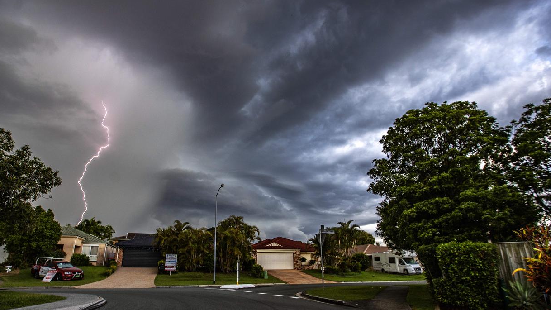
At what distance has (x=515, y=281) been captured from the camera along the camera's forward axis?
425 inches

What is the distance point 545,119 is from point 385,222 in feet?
29.6

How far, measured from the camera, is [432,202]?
47.0ft

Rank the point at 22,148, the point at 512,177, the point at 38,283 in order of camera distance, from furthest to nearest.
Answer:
the point at 38,283, the point at 22,148, the point at 512,177

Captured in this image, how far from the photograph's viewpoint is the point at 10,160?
609 inches

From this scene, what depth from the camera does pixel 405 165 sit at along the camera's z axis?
55.9 ft

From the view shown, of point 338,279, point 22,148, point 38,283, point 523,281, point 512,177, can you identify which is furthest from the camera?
point 338,279

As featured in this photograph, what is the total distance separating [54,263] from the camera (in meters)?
27.7

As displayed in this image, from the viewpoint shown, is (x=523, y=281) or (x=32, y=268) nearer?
(x=523, y=281)

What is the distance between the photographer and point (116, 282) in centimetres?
2820

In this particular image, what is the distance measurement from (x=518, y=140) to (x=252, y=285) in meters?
22.2

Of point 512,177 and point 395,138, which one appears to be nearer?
point 512,177

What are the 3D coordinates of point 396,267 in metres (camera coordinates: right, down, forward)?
(17.38, 16.26, 44.06)

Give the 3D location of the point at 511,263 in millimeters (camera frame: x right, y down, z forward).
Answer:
(8524, 3918, 11059)

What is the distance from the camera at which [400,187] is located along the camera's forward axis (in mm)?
15599

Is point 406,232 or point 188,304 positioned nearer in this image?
point 188,304

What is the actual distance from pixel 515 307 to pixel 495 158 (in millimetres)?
6987

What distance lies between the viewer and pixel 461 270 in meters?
11.2

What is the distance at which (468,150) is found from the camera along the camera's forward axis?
49.7 ft

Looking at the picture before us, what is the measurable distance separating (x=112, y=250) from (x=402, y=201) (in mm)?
54497

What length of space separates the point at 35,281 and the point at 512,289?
110ft

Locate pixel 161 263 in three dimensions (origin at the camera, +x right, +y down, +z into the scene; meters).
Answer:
(-13.98, 13.28, 37.03)

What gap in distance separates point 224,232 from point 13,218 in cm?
2307
